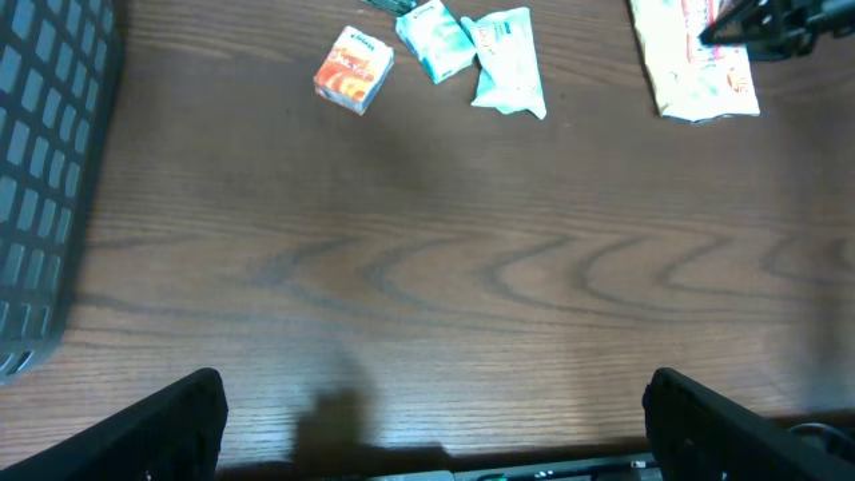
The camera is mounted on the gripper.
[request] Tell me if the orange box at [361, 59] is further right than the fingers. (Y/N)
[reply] N
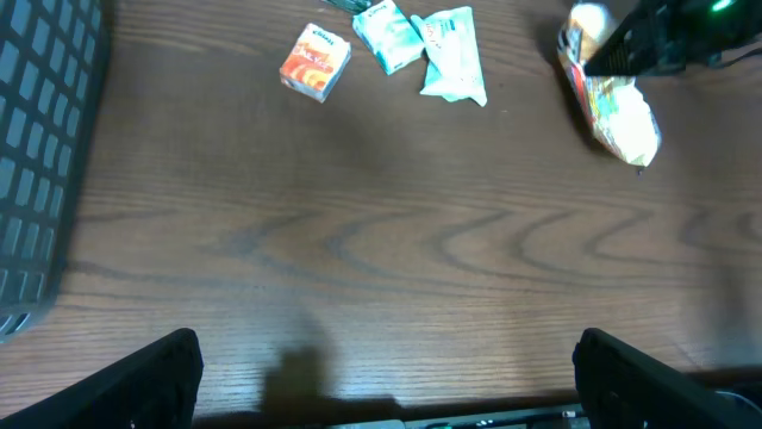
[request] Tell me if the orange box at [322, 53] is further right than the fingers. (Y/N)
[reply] N
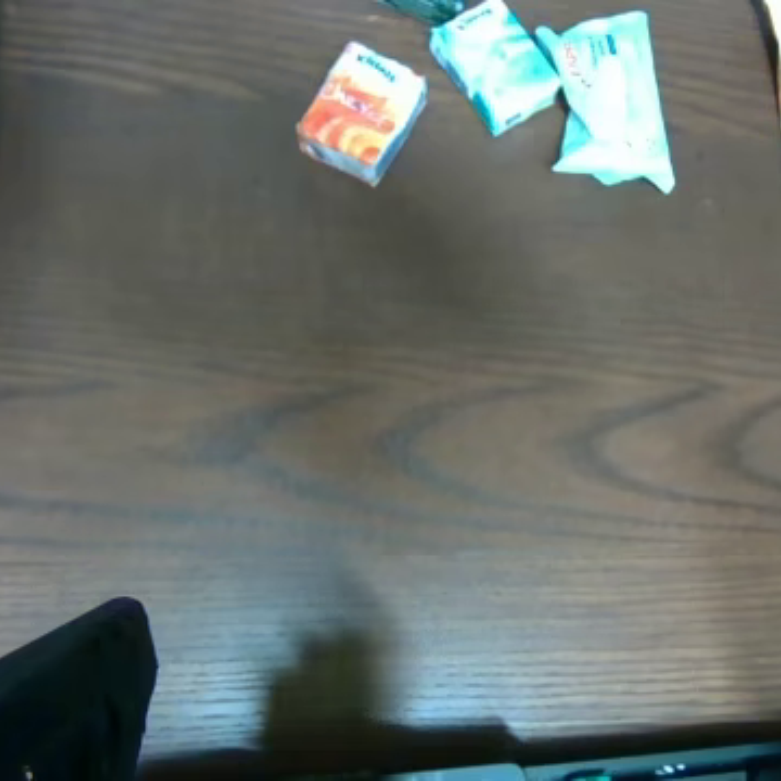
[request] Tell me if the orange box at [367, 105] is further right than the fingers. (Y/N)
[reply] N
